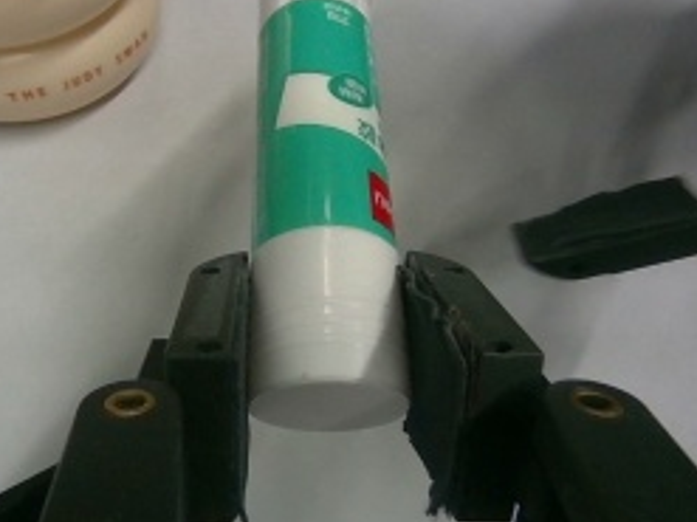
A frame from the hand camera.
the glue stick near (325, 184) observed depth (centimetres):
8.8
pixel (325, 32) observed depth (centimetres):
10.5
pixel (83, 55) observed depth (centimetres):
18.8
